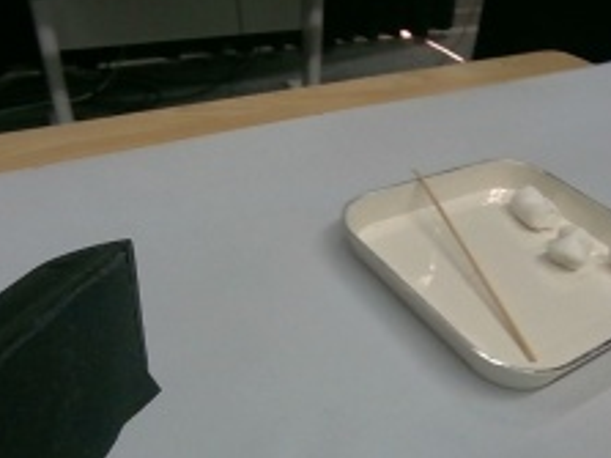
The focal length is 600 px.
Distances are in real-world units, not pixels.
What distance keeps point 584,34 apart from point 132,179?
3.237 feet

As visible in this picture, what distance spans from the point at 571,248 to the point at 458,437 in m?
0.14

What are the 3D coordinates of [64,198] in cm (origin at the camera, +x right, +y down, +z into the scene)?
(-13.6, -1.7, 36.0)

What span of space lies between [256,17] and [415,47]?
0.88 metres

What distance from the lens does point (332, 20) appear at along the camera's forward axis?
7.509 ft

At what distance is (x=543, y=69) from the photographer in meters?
0.62

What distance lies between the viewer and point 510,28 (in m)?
1.28

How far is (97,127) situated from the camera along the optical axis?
48.0 cm

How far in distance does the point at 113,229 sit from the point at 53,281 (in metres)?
0.27

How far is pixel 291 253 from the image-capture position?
0.32 m

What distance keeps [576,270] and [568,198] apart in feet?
0.19

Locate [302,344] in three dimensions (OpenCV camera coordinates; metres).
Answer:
(-0.001, 0.052, 0.269)

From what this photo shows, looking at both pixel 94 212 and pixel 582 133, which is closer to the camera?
pixel 94 212

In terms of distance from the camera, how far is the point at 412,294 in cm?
27.1

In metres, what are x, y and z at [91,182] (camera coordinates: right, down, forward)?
(-0.127, -0.028, 0.376)

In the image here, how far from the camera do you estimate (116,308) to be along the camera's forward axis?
0.08m

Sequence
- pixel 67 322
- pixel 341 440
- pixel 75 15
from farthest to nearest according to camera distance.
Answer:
pixel 75 15 → pixel 341 440 → pixel 67 322

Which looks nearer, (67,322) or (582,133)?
(67,322)

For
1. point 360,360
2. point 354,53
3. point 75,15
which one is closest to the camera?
point 360,360

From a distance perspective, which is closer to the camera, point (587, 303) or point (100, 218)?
point (587, 303)

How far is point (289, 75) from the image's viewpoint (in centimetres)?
210.3

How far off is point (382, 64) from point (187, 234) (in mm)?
2053

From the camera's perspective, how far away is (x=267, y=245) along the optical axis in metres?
0.33
